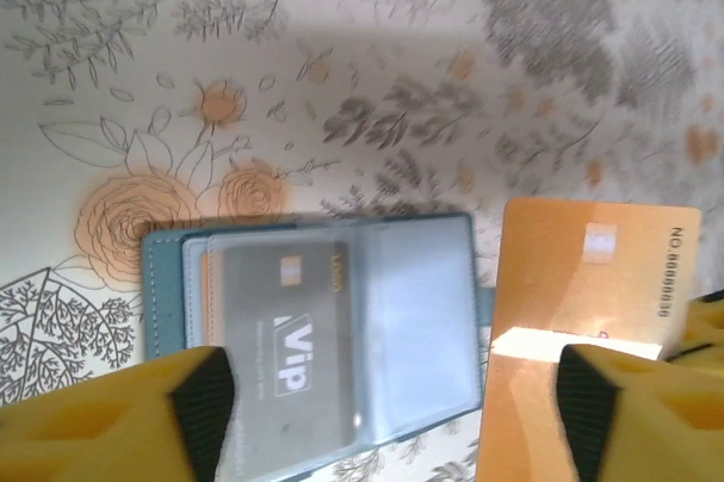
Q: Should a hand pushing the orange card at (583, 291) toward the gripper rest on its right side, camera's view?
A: yes
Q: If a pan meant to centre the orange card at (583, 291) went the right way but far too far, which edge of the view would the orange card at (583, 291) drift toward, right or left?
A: left
